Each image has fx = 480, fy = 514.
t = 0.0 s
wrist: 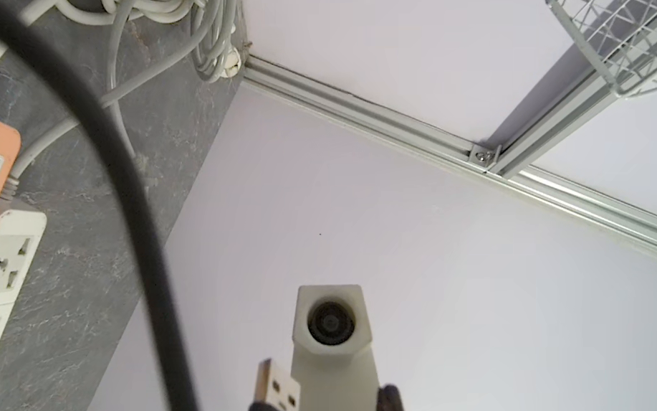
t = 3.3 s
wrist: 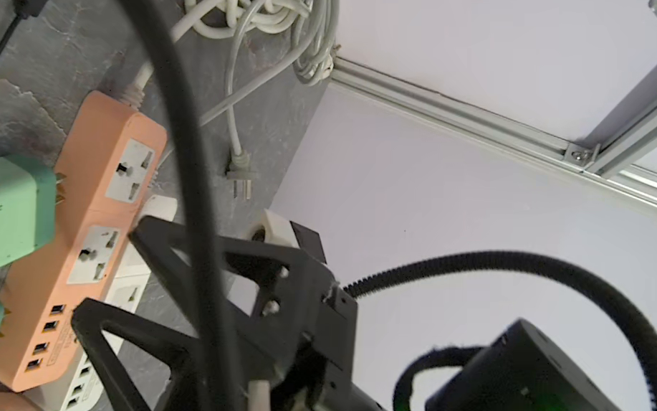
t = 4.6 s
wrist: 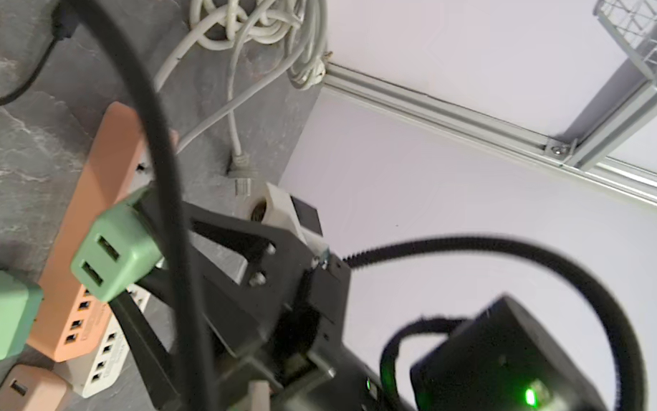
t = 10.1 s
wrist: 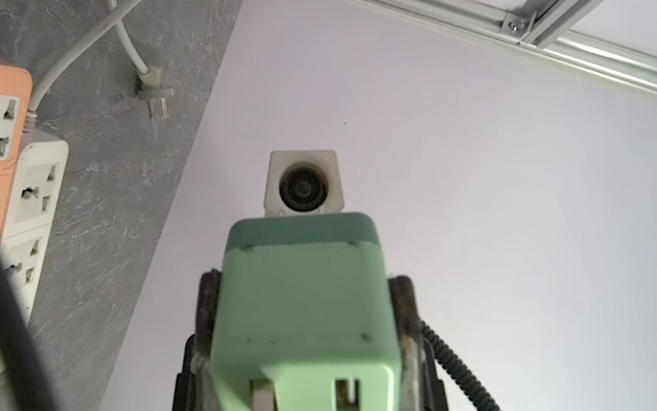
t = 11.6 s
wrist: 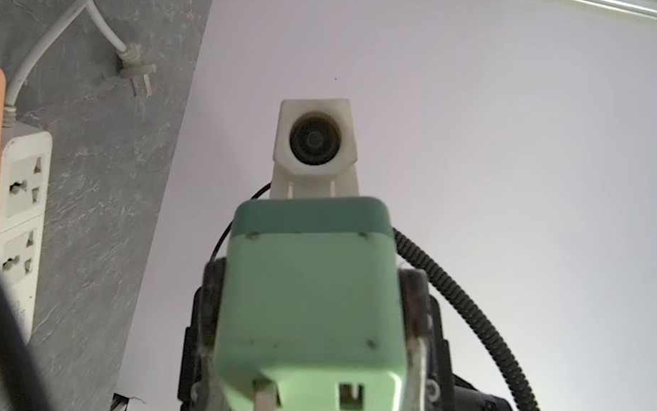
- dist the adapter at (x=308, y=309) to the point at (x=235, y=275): 1.6 cm
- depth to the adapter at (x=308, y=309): 9.4 cm
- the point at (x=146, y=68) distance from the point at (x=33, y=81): 12.7 cm
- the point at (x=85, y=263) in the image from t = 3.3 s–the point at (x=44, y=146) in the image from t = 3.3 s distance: 6.6 cm
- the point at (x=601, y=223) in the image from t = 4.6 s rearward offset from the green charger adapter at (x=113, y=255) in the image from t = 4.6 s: 60.9 cm
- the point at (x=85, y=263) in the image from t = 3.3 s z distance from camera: 25.6 cm
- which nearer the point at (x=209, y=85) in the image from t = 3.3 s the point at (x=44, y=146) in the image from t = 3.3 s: The point at (x=44, y=146) in the image from t = 3.3 s
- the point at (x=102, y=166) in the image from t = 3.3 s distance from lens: 24.2 cm
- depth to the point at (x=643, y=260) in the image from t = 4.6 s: 78.8 cm
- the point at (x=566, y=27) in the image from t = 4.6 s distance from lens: 59.3 cm
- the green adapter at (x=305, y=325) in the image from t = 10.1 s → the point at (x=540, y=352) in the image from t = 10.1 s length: 73.0 cm
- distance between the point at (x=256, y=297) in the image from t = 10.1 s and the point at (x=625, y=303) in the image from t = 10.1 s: 77.4 cm
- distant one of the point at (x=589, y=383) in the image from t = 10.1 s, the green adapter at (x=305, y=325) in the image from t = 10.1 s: The point at (x=589, y=383) in the image from t = 10.1 s
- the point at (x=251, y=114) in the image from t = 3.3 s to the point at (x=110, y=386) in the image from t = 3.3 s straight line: 34.2 cm
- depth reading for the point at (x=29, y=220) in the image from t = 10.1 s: 27.7 cm
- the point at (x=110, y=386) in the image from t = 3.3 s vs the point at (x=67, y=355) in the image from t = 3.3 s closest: The point at (x=110, y=386) in the image from t = 3.3 s
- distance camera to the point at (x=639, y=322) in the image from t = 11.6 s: 76.2 cm
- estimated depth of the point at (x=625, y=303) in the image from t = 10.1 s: 74.7 cm
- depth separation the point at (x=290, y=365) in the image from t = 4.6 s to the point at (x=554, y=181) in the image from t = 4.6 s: 62.7 cm
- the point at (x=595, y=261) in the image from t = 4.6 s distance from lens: 78.6 cm
